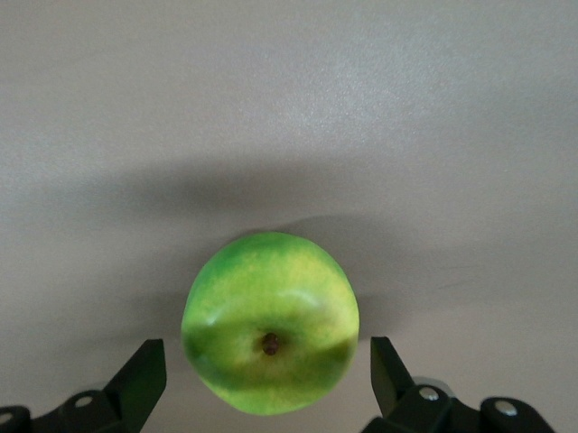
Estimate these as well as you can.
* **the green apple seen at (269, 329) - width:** 8 centimetres
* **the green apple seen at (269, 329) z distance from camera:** 14 centimetres
